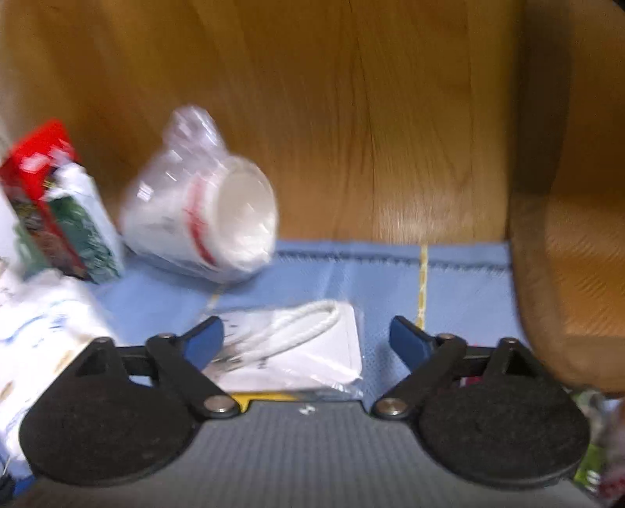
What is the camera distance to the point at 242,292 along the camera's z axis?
225mm

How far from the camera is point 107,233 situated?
26.5 cm

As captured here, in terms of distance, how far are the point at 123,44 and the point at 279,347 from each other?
32.7cm

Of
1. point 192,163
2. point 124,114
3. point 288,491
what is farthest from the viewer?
point 124,114

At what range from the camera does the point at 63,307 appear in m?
0.154

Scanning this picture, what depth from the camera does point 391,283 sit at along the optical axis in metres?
0.201

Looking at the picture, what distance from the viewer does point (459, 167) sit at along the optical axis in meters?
0.224

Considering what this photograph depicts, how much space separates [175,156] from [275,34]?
14.0 cm

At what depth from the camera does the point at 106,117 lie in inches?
10.56

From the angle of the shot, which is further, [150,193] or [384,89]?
[150,193]

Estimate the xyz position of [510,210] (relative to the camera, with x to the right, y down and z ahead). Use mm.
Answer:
(176, -36, 204)

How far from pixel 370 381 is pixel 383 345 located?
0.026 metres

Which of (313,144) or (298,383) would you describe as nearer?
(298,383)

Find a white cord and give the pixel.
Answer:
[297,341]

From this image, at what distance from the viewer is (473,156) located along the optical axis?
21.6 cm

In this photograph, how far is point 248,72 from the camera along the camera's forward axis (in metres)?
0.216

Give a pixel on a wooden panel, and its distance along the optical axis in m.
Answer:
(449,156), 0.224 m

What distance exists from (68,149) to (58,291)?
20.1 cm

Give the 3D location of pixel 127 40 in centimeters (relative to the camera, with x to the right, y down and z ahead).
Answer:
(-18.6, -21.9, 19.8)

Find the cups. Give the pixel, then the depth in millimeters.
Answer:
(203, 219), 198 millimeters
